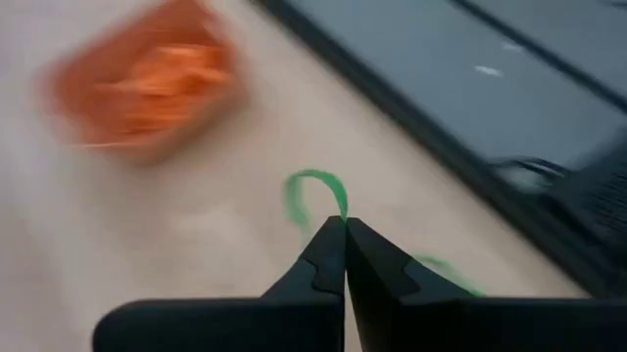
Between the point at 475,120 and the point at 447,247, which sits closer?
the point at 447,247

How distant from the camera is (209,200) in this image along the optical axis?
26.9 cm

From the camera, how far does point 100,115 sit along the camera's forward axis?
29.0 centimetres

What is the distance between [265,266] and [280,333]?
0.22 metres

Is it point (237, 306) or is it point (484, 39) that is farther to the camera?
point (484, 39)

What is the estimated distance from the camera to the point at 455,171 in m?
0.26

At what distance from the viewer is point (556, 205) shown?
236mm

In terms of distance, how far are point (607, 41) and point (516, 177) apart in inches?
7.74

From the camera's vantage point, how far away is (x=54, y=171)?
0.946ft

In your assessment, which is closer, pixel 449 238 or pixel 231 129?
pixel 449 238

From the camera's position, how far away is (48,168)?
0.29 meters

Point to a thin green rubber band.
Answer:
[312,192]

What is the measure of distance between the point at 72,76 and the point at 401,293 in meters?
0.33

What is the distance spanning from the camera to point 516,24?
0.32m

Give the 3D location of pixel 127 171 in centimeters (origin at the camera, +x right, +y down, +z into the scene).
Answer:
(-16.8, -0.5, 28.3)

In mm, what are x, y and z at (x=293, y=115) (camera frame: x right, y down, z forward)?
(-21, -57, 294)

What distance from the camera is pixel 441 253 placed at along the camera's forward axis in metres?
0.24

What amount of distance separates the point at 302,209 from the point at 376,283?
7.62 inches
